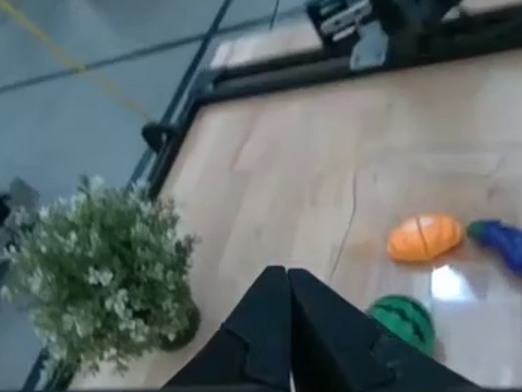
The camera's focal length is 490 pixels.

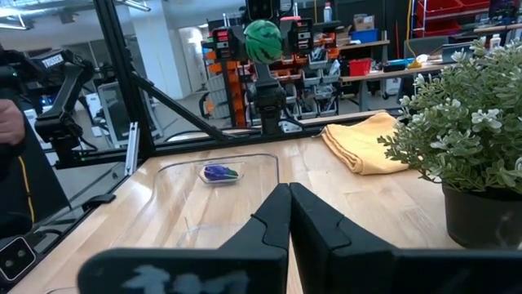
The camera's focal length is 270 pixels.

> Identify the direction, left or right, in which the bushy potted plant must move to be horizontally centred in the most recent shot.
Left.
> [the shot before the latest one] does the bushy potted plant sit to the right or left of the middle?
Left.
